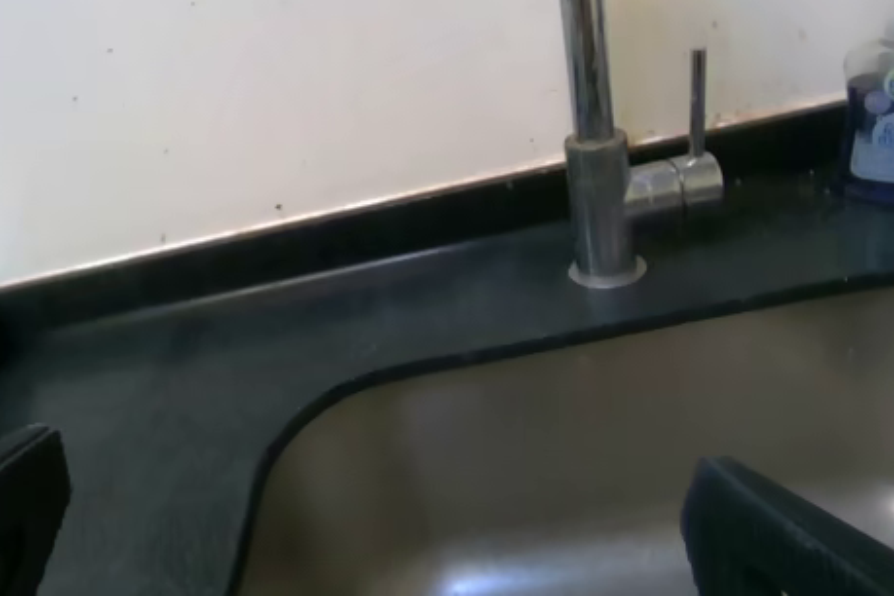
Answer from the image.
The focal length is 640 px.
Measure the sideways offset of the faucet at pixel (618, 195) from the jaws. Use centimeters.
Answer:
14.9 cm right
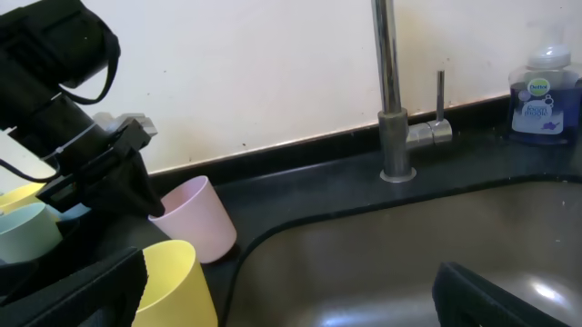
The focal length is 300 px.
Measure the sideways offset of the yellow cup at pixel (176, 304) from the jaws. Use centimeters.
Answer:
8.7 cm left
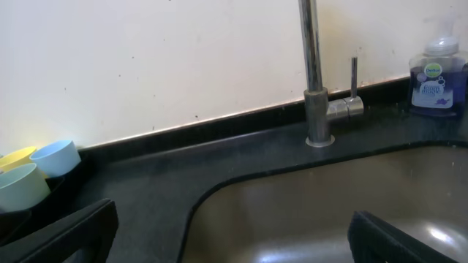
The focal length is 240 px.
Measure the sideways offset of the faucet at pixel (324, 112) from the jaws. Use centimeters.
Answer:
14.9 cm right
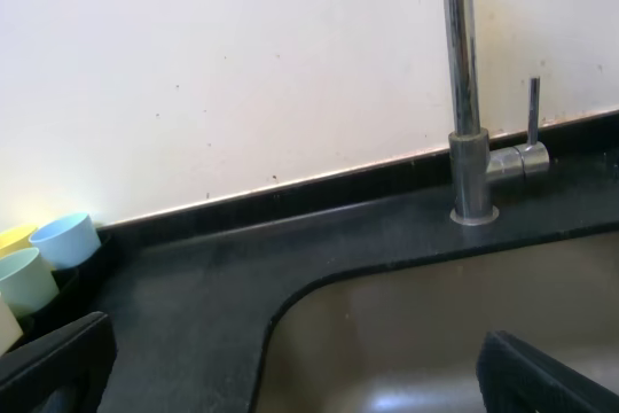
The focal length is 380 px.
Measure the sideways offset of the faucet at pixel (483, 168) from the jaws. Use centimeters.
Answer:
18.9 cm right
